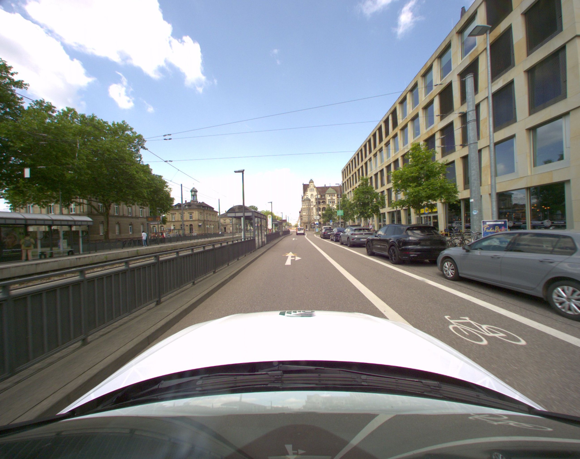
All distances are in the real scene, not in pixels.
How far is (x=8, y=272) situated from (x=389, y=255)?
17.3m

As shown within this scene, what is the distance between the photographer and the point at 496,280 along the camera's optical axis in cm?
480

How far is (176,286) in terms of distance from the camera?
4.71 m

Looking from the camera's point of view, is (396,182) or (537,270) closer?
(537,270)

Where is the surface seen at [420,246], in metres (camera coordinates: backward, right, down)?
(-8.21, 4.79, 0.67)

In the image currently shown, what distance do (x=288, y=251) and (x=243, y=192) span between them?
193 inches

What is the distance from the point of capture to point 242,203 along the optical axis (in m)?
11.9

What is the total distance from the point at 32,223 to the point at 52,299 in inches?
673

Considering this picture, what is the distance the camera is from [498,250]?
15.8 ft

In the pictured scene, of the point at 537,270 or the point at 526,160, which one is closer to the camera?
the point at 537,270

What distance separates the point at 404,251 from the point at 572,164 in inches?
480

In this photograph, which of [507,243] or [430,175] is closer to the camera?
[507,243]

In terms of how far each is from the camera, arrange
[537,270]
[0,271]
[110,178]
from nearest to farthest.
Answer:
[537,270], [0,271], [110,178]

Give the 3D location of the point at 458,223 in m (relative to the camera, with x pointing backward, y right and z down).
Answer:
(-20.76, 15.75, -0.46)

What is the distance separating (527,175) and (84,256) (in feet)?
99.6

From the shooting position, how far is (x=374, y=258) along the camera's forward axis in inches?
420

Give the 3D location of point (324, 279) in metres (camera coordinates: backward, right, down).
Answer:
(-6.39, 0.89, 1.50)

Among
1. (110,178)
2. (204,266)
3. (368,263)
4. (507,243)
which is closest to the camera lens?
(507,243)

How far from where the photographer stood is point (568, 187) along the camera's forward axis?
40.4ft

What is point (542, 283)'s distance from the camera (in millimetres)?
3997

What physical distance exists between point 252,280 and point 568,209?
59.0 ft

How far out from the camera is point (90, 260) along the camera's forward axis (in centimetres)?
1408

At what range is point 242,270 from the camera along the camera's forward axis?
7.97 metres
